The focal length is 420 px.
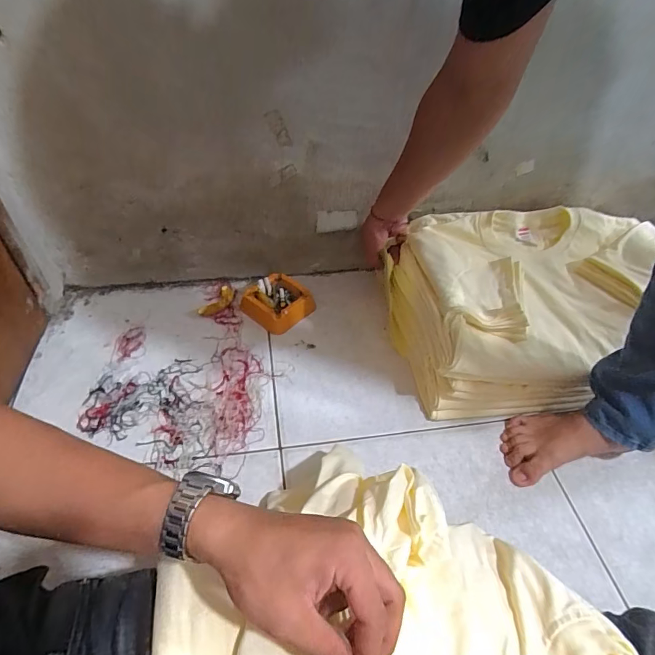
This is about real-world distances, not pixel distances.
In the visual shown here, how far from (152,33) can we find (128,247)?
14.14 inches

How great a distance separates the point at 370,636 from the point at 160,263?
2.341ft

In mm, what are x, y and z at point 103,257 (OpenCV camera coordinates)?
(-407, -128, 767)

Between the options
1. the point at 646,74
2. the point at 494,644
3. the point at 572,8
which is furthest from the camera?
the point at 646,74

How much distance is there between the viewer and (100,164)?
25.25 inches

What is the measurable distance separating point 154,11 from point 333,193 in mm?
353

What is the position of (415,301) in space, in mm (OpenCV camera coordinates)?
(147, -44, 702)

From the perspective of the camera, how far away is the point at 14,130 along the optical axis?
580 millimetres

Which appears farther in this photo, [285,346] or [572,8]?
[285,346]

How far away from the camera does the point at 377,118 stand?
655 mm

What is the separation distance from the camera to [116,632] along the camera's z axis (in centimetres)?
32.6

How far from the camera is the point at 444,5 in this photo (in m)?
0.543

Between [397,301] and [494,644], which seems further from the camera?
[397,301]

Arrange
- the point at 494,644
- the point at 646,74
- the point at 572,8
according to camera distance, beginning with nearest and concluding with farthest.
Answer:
1. the point at 494,644
2. the point at 572,8
3. the point at 646,74

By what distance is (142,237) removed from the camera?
2.481 feet

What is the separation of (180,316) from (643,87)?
0.849 metres

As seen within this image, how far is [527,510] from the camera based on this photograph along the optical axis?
1.876 feet

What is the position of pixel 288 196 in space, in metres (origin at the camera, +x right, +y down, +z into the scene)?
(-0.068, -0.229, 0.737)

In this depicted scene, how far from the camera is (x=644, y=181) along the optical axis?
31.05 inches

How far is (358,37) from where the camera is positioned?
55.5 centimetres

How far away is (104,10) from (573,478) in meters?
0.853

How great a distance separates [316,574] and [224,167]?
0.610 meters

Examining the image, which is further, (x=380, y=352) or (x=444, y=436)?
(x=380, y=352)
